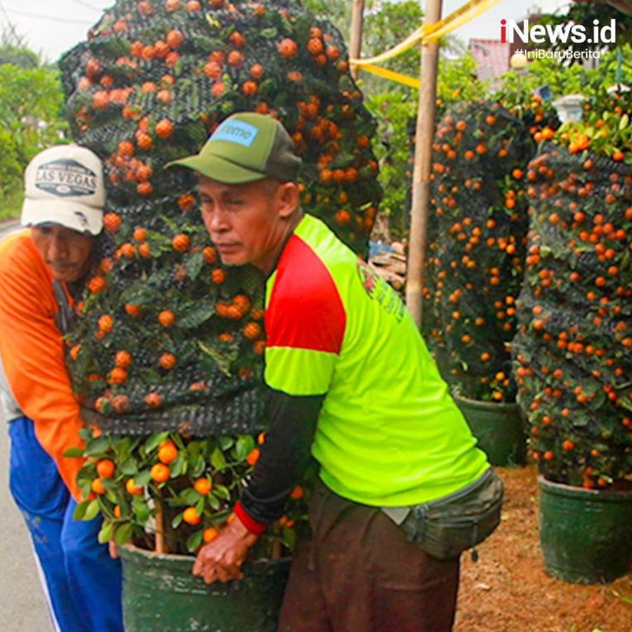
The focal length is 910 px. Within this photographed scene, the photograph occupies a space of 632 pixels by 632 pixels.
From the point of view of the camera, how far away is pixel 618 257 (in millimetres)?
4193

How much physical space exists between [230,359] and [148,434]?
0.31 metres

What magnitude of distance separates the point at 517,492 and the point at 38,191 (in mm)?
4388

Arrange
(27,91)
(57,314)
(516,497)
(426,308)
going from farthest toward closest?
(27,91) > (426,308) > (516,497) > (57,314)

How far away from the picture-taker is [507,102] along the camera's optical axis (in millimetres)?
6288

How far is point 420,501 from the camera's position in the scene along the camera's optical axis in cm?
226

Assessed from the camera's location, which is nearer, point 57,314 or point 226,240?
point 226,240

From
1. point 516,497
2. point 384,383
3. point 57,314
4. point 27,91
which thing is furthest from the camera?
point 27,91

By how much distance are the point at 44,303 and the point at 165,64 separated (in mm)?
789

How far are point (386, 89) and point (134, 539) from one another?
55.6ft

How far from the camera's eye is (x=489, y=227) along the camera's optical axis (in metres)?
6.01

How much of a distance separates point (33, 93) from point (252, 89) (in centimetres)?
2931

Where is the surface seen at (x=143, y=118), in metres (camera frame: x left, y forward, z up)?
(0.47, 2.48, 0.54)

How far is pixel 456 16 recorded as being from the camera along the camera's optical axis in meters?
5.10

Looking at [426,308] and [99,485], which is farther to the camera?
[426,308]

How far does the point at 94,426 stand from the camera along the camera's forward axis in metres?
2.62

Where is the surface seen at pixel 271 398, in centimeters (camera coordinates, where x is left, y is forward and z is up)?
(11, 231, -21)

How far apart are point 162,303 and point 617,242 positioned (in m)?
2.50

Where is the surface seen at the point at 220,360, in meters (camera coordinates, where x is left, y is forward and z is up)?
(0.26, 2.49, -0.12)

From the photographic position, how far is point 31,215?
2545mm

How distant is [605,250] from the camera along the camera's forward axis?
4.20 metres

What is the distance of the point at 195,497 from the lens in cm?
249

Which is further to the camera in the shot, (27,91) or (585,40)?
(27,91)
